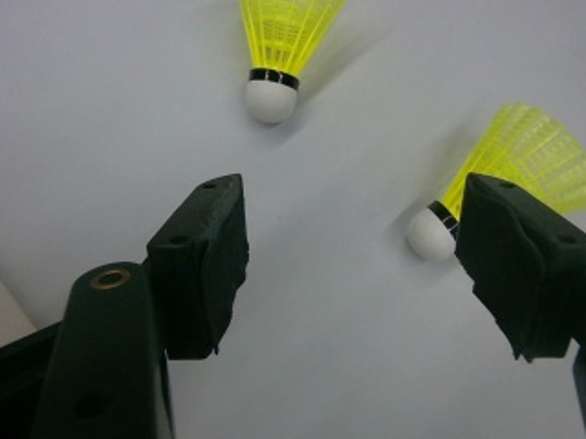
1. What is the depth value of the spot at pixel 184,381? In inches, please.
About 7.4 inches.
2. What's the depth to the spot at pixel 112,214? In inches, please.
Roughly 8.2 inches from the viewpoint.
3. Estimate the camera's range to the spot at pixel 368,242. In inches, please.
Maybe 8.2 inches.
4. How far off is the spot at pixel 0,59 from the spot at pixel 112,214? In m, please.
Best guess: 0.110 metres.
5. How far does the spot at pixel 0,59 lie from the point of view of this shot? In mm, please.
Approximately 229 millimetres.
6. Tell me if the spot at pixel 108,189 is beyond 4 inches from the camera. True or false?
true
